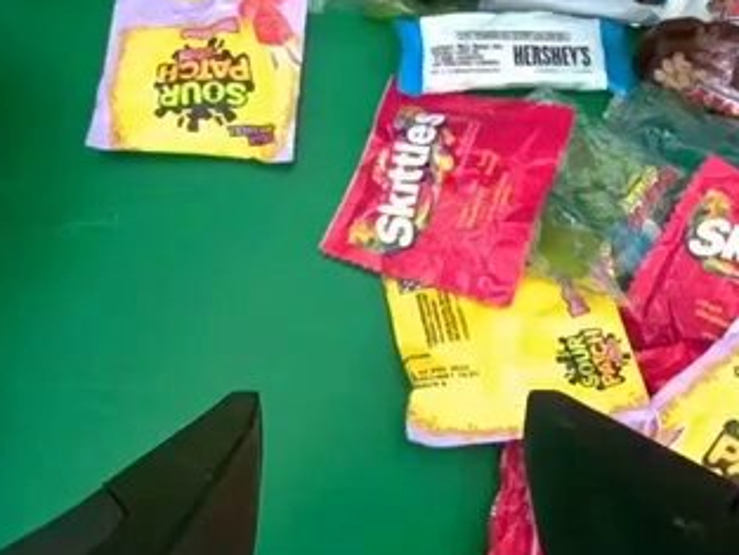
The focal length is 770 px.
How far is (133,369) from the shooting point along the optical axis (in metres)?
0.274

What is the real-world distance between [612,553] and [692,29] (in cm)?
26.1

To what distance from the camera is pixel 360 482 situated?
0.874 ft

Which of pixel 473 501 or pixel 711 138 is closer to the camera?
pixel 473 501

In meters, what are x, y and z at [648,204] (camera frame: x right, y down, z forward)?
(0.100, -0.026, 0.288)

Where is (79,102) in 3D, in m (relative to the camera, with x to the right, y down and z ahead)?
(-0.120, -0.072, 0.305)

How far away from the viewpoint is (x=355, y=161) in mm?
302

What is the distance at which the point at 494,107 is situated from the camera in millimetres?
302

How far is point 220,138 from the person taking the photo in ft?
0.967

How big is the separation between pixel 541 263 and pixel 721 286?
0.195 ft

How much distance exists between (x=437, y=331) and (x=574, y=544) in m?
0.183

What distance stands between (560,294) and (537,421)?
0.614ft

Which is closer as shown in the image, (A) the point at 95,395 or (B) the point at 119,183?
(A) the point at 95,395

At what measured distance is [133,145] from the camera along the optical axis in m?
0.292

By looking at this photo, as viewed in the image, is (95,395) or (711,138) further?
(711,138)

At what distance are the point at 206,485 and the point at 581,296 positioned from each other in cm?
22.7

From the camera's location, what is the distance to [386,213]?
0.947 ft

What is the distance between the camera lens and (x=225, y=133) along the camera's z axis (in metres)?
0.295

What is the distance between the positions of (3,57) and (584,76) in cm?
23.8

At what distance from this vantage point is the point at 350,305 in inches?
11.22

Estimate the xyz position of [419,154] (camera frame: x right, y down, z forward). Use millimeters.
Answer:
(18, -46, 293)
